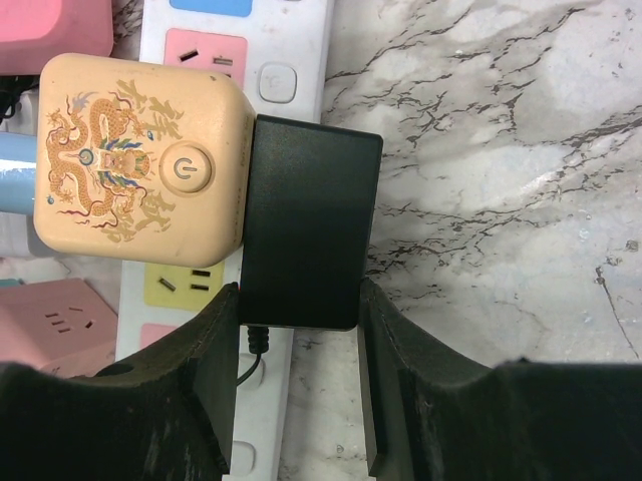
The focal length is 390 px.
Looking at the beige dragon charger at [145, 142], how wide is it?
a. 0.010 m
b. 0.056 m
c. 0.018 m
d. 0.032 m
b.
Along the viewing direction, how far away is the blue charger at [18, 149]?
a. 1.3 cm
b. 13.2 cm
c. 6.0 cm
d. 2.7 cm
b.
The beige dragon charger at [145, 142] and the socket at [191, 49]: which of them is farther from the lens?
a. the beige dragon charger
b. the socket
b.
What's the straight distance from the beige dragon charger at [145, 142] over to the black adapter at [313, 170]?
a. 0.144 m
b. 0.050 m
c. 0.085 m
b.
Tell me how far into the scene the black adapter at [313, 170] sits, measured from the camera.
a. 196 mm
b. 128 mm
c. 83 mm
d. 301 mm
b.
